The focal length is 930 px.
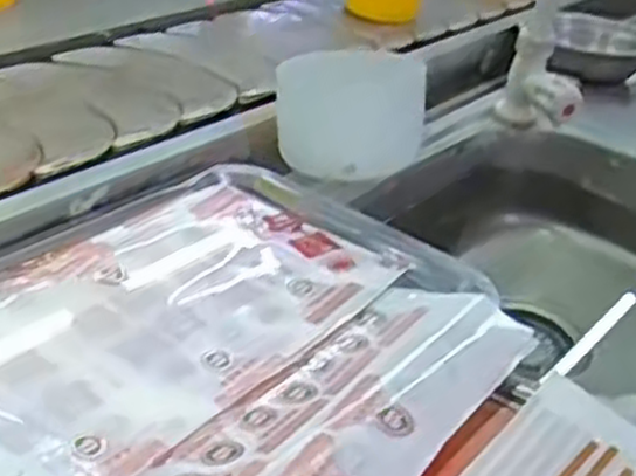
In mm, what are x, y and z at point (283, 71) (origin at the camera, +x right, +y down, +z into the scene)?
(-29, -139, 782)

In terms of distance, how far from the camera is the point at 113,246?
2.095ft

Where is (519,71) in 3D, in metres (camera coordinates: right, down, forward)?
(0.209, -0.173, 0.995)

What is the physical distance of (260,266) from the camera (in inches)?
25.48

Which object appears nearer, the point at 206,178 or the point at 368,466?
the point at 368,466

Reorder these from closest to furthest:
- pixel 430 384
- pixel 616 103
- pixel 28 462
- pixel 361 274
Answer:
1. pixel 28 462
2. pixel 430 384
3. pixel 361 274
4. pixel 616 103

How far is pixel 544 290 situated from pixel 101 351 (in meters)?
0.556

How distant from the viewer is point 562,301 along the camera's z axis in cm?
96.2

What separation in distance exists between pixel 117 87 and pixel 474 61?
1.548ft

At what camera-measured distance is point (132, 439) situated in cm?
48.4

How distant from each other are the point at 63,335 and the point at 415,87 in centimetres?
38.0

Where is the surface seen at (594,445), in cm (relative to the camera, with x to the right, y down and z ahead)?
(15.2, 11.4, 53.0)

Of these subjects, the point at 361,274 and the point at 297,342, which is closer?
the point at 297,342

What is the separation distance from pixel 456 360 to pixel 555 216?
1.377ft

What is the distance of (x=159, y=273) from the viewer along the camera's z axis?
624 millimetres

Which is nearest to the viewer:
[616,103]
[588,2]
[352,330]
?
[352,330]

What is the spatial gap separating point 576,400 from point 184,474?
242 mm

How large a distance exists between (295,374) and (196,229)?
6.43 inches

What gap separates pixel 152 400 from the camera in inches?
20.23

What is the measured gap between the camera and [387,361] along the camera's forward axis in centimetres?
56.7

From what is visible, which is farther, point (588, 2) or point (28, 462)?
point (588, 2)

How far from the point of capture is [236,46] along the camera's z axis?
974 mm

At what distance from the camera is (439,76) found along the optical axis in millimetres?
1105
